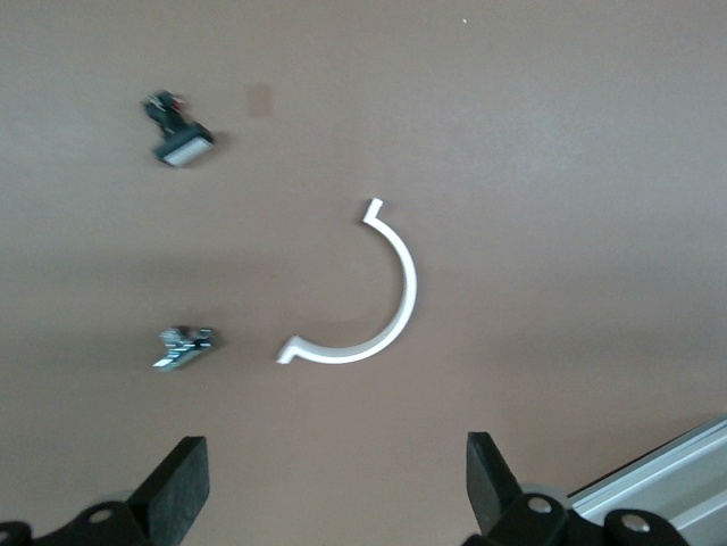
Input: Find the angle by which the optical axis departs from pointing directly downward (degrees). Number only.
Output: 11
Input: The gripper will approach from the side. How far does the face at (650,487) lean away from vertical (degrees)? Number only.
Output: 80
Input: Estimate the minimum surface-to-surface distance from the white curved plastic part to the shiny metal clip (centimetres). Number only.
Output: 6.8
